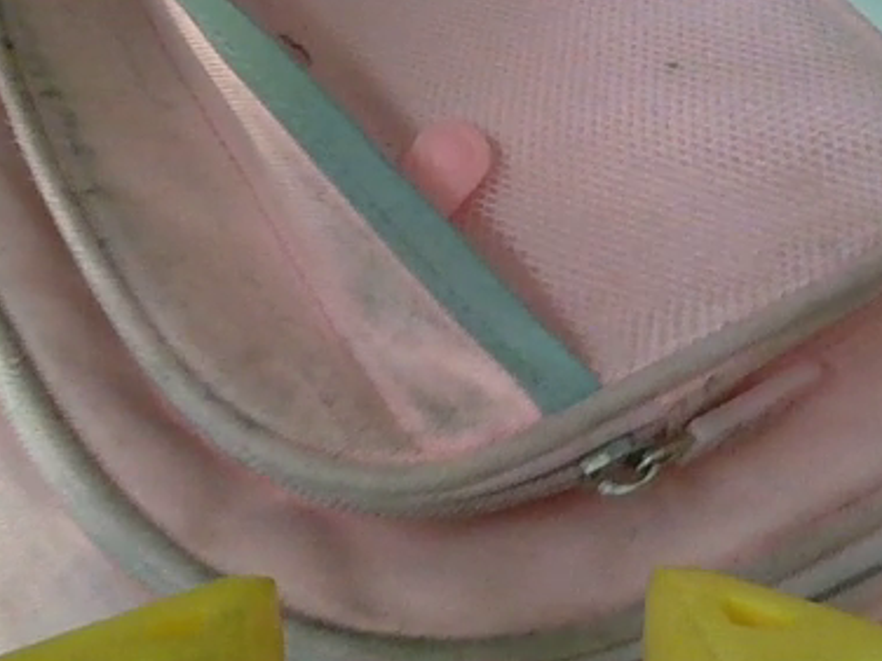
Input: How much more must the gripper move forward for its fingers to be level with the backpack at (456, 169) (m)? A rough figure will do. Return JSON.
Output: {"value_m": 0.09}
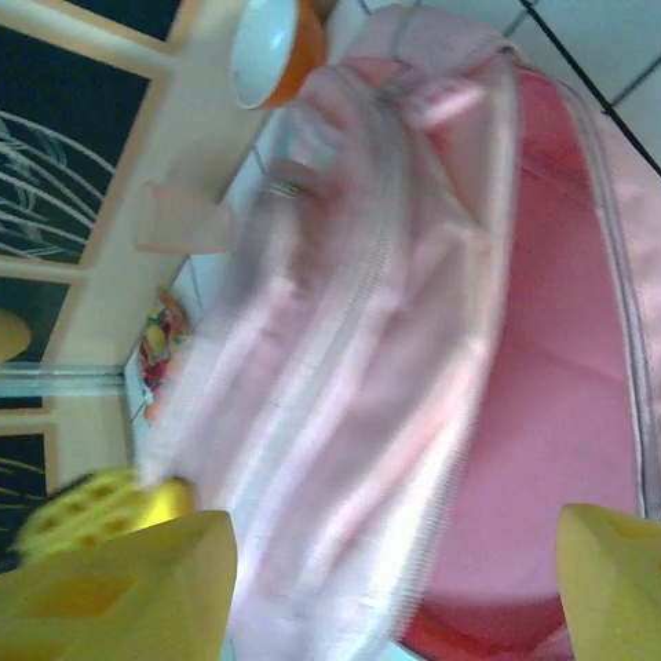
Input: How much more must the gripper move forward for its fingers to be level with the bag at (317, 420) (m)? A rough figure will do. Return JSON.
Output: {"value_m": 0.09}
